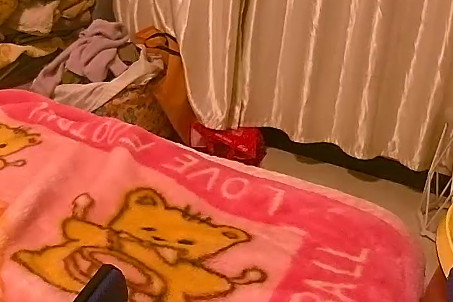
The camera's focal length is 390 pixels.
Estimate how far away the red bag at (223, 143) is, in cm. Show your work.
Real size ≈ 31.7 cm
Endpoints: (190, 141), (265, 147)
Apparent size = √((265 - 190)² + (147 - 141)²) = 75 px
Depth = focal length × real size / apparent size = 390 × 31.7 / 75 = 164.8 cm
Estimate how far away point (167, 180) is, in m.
0.46
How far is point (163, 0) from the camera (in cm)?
160.1
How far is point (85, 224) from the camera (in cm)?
36.6
